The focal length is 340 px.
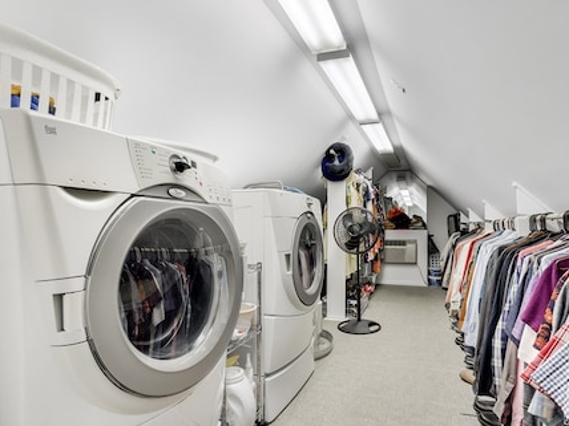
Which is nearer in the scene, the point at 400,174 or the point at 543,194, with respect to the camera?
the point at 543,194

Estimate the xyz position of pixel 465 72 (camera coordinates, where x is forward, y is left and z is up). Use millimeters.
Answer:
(1466, -809, 618)

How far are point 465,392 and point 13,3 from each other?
8.99ft

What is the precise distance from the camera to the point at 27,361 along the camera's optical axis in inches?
29.2

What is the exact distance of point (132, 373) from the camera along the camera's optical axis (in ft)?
2.80

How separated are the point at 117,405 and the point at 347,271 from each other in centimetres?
324

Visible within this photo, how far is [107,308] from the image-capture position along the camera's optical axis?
828 millimetres

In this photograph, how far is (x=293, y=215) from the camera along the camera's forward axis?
2.05 meters

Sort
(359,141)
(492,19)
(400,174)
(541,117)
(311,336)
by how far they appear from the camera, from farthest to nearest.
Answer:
(400,174), (359,141), (311,336), (541,117), (492,19)

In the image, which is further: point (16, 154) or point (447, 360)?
point (447, 360)

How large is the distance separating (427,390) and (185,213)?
1949mm

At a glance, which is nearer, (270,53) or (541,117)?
(541,117)

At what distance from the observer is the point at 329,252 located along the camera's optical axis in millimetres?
3780

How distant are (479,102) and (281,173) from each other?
205 centimetres

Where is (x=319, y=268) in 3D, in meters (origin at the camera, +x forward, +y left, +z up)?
(2.43, -0.27, -0.41)

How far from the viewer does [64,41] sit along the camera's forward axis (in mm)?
1297

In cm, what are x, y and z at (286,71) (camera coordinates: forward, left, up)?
(226, -3, 90)

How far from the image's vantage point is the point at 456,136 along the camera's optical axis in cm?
233

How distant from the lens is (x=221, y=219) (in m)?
1.22

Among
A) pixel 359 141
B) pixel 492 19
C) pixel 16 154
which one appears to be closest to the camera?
pixel 16 154

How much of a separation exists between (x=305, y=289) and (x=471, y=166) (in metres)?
1.71

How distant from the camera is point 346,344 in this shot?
2976mm

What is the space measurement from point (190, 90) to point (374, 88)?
5.81 ft
